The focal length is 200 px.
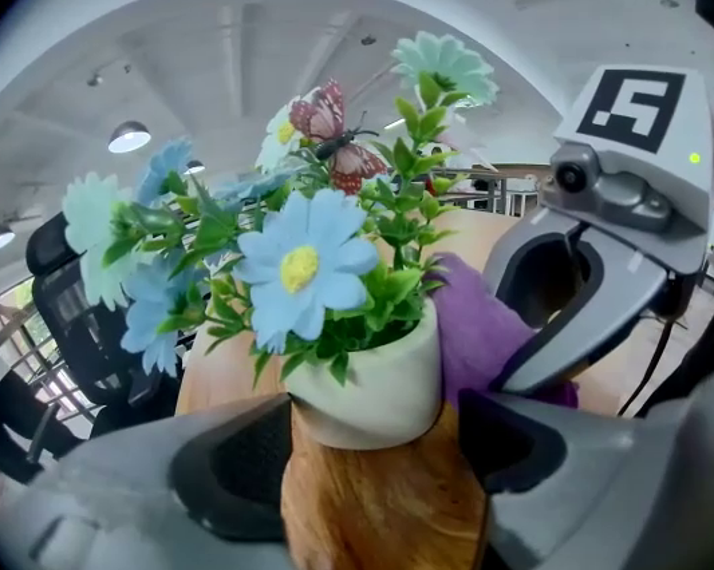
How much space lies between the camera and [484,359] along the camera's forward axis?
7.9cm

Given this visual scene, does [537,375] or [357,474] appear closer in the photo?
[537,375]

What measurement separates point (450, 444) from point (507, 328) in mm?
84

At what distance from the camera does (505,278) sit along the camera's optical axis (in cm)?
10.2

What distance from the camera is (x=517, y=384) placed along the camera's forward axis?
0.229 feet

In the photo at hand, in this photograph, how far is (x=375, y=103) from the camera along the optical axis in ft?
14.313

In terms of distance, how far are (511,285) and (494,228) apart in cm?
57.0

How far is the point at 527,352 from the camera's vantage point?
0.230ft

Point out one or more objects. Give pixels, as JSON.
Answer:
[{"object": "small potted plant", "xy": [366, 379]}]

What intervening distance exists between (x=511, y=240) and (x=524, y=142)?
6142 mm

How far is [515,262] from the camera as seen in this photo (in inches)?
3.92

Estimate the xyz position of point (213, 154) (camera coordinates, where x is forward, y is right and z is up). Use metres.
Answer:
(4.191, -3.764, 3.403)

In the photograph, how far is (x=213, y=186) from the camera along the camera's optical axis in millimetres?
4673

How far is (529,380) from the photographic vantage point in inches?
2.62

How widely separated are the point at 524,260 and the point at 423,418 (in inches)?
4.36

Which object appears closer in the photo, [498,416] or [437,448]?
[498,416]

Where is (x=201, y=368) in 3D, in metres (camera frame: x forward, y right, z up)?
(0.185, -0.173, -0.091)

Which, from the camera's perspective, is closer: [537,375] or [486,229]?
[537,375]
